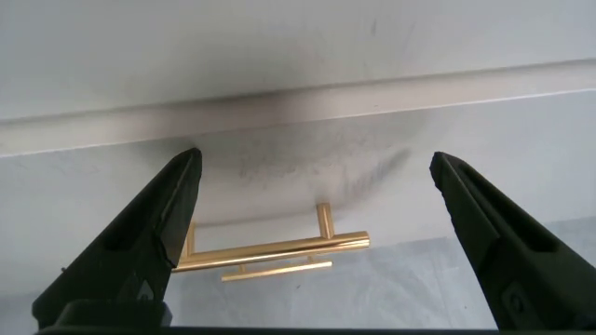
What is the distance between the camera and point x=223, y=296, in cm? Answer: The depth of point x=223, y=296 is 60.7 cm.
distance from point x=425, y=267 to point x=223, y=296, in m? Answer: The direct distance between point x=425, y=267 and point x=223, y=296 works out to 0.413 m.
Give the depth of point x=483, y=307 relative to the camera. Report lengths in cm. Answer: The distance from the camera to point x=483, y=307 is 57.7 cm.
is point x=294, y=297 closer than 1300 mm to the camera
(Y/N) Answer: Y
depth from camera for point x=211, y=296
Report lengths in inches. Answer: Looking through the camera, point x=211, y=296 is about 23.9 in away.
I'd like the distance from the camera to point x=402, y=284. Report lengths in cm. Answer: The distance between the lens and point x=402, y=284 is 60.6 cm.
